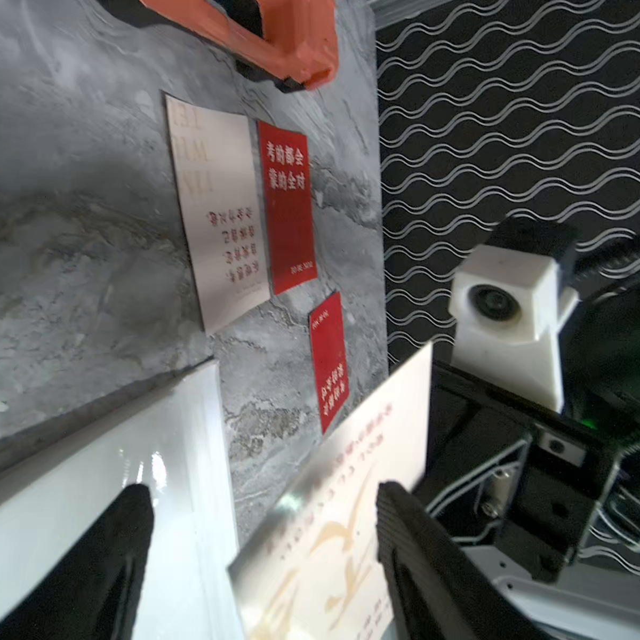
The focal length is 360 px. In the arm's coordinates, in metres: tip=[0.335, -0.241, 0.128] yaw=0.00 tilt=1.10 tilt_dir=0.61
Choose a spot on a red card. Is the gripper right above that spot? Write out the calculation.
Red card: at (284, 145)
Spot straight below the gripper: (268, 505)
Error right in the picture ≈ 0.209 m
Error up in the picture ≈ 0.209 m
Picture right, in the arm's axes = (cos(yaw), sin(yaw)) = (cos(0.00), sin(0.00)) = (1.000, 0.000)
Picture up, in the arm's axes = (-sin(yaw), cos(yaw)) = (0.000, 1.000)
Move = error right · picture right + error up · picture up = 0.209 · (1.000, 0.000) + 0.209 · (0.000, 1.000) = (0.209, 0.209) m
Goal = tip + move = (0.335, -0.241) + (0.209, 0.209) = (0.544, -0.032) m
Length of the move = √(0.209² + 0.209²) = 0.296 m
Lined up (within 0.02 m)? 0.296 ≥ 0.02, so no
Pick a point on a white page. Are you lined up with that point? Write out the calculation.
White page: at (209, 136)
Spot straight below the gripper: (268, 505)
Error right in the picture ≈ 0.102 m, after correcting for the viewing angle (in raw pixels, the point is left of the landing spot)
Error up in the picture ≈ 0.170 m
Picture right, in the arm's axes = (cos(yaw), sin(yaw)) = (cos(0.00), sin(0.00)) = (1.000, 0.000)
Picture up, in the arm's axes = (-sin(yaw), cos(yaw)) = (0.000, 1.000)
Move = error right · picture right + error up · picture up = 0.102 · (1.000, 0.000) + 0.170 · (0.000, 1.000) = (0.102, 0.170) m
Goal = tip + move = (0.335, -0.241) + (0.102, 0.170) = (0.437, -0.071) m
Length of the move = √(0.102² + 0.170²) = 0.198 m
Lined up (within 0.02 m)? 0.198 ≥ 0.02, so no
